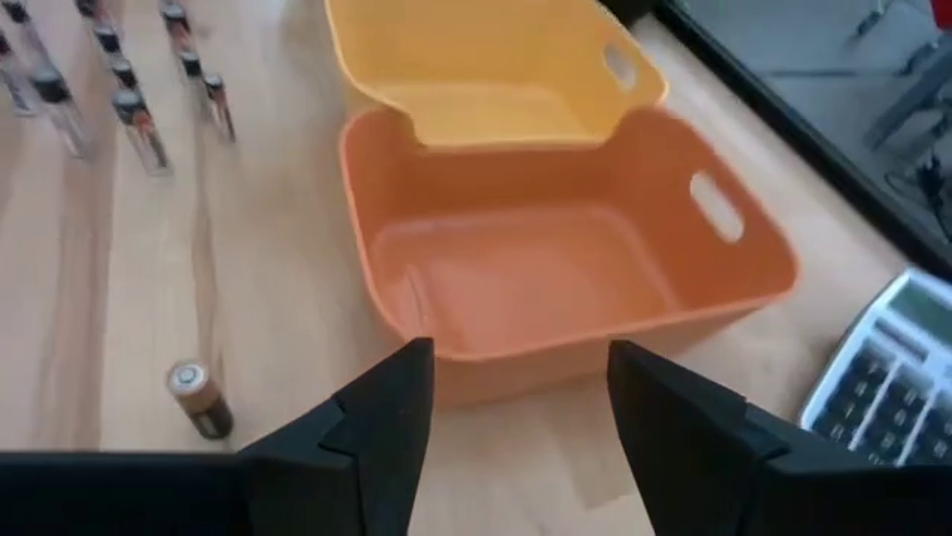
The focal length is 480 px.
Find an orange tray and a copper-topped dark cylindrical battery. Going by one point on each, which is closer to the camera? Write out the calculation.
Orange tray: at (543, 252), depth ≈ 29.4 cm
Copper-topped dark cylindrical battery: at (189, 381), depth ≈ 16.4 cm
Compare the depths: 16.4 < 29.4
Closer: copper-topped dark cylindrical battery
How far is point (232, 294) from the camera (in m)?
0.240
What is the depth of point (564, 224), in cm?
31.1
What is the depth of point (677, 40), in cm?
53.5
